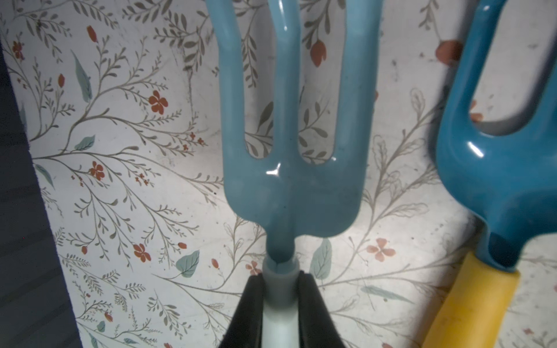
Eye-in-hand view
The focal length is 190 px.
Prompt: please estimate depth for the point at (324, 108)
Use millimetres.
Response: 102 millimetres

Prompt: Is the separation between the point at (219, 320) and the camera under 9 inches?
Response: yep

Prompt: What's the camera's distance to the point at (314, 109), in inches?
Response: 4.1 inches

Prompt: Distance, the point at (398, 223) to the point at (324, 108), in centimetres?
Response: 7.1 centimetres

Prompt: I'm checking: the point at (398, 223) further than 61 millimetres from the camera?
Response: yep

